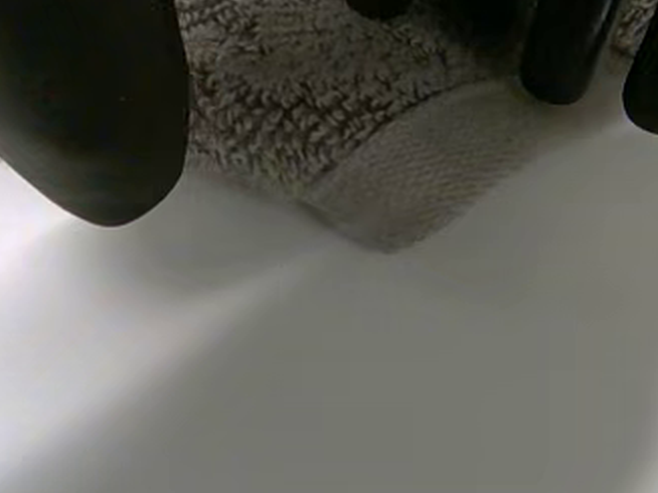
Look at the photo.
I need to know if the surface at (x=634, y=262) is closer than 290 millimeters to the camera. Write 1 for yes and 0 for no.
1
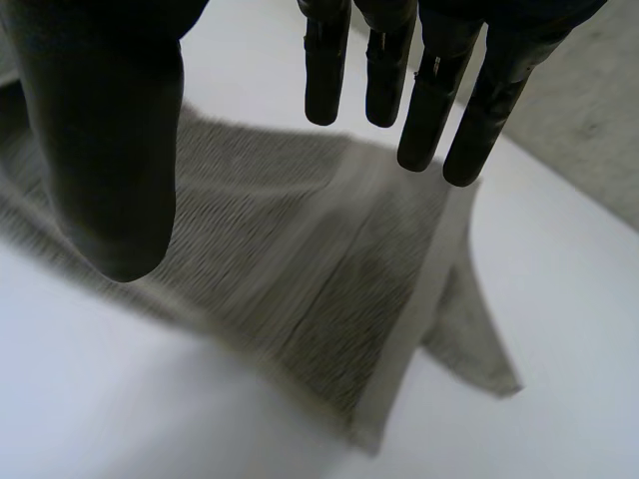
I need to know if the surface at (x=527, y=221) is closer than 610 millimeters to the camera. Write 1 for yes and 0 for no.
1
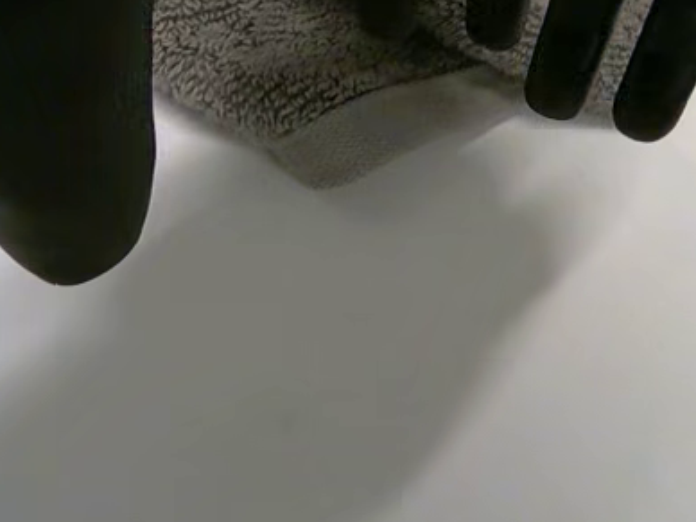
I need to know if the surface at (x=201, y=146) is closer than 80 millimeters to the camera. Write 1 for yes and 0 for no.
0
